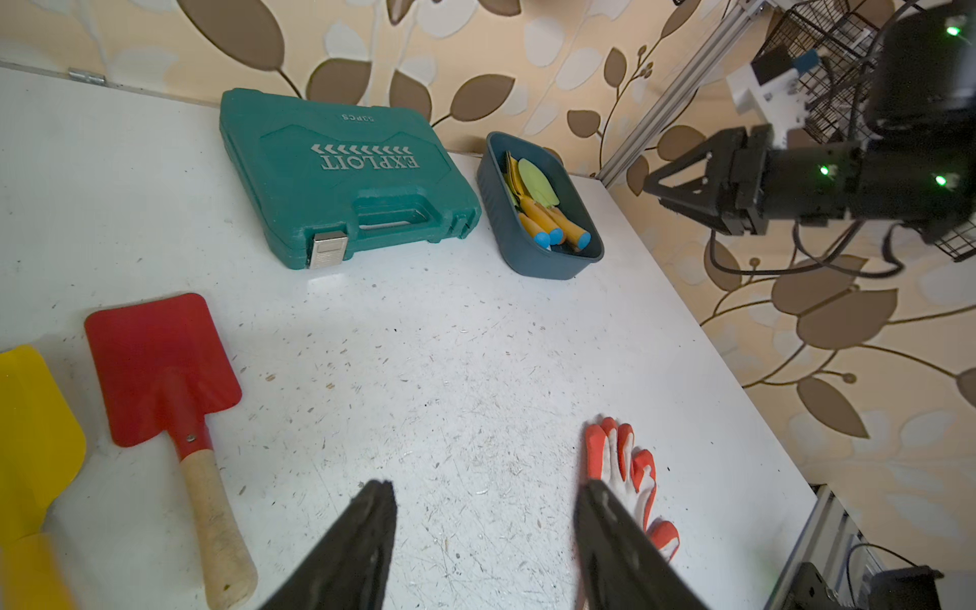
Q1. How far back from the lens is the handle at (225, 557)?
A1. 186 mm.

Q2. How far back from the lens is the storage box at (557, 263)?
A2. 478 mm.

Q3. How far back from the lens is the red shovel?
A3. 239 mm.

Q4. Lateral offset direction of the storage box at (557, 263) relative to the TCP: left or right?
A4. Right.

Q5. Using the camera on my hand, how far up or down is the handle at (225, 557) from where I point?
A5. Down: 112 mm.

Q6. side-to-side offset of the red shovel from fingertips
A6. Left: 224 mm.

